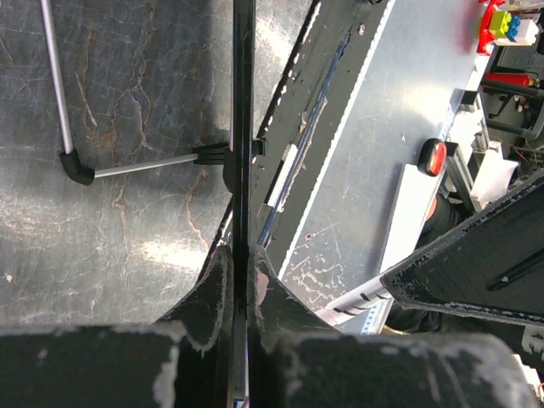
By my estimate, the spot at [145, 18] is 0.247 meters from the camera.
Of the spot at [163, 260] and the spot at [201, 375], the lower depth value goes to the spot at [201, 375].
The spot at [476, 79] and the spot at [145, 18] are 0.799 meters apart.
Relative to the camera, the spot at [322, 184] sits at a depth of 0.473 meters.
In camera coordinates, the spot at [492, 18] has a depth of 0.713 meters.
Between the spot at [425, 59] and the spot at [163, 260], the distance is 0.516 meters.
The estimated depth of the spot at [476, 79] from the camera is 0.841 meters.
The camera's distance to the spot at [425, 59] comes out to 0.609 meters.
